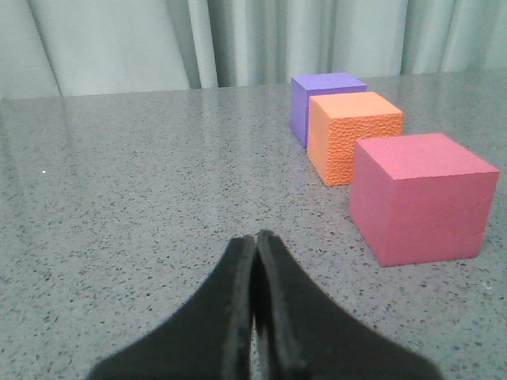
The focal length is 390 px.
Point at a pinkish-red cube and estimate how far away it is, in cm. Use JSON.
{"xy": [421, 194], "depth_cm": 21.1}
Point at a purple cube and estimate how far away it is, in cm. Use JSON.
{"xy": [310, 85], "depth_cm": 38.8}
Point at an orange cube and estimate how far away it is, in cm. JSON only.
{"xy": [342, 119], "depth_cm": 29.7}
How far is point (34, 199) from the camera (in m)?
0.321
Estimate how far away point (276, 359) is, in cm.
7.1
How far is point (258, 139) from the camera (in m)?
0.422
